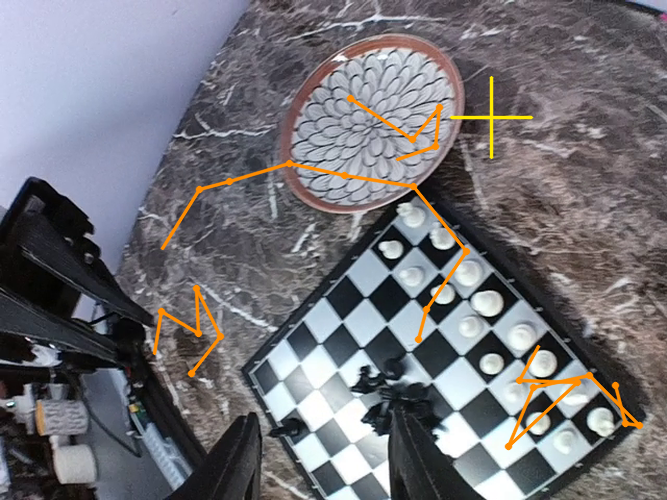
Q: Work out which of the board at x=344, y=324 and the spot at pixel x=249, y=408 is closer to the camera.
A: the board at x=344, y=324
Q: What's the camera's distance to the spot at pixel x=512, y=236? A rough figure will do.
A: 27cm
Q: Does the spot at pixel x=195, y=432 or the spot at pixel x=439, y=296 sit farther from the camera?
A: the spot at pixel x=195, y=432
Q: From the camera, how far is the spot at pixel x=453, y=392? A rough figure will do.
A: 25cm
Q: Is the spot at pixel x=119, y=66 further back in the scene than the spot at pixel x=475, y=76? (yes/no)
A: yes
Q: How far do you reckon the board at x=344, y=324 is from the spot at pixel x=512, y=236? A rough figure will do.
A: 17cm
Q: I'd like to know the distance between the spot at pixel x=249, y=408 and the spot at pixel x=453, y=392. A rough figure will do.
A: 24cm
